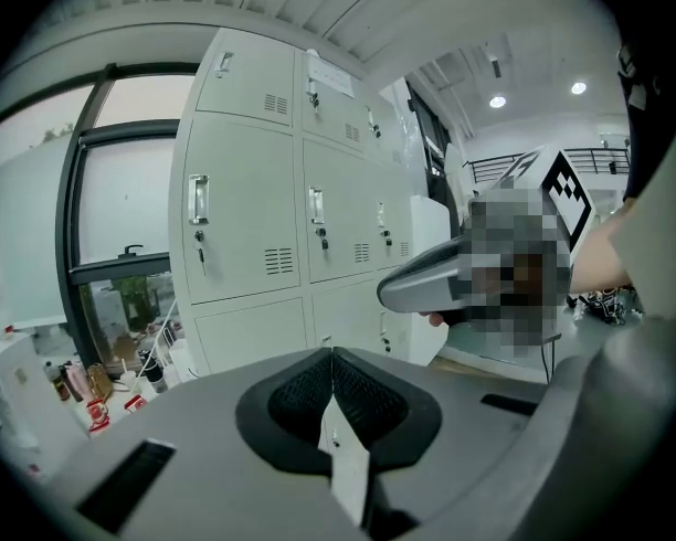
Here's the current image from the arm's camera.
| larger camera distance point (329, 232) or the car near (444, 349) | not in frame |
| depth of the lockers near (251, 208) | 13.4 inches |
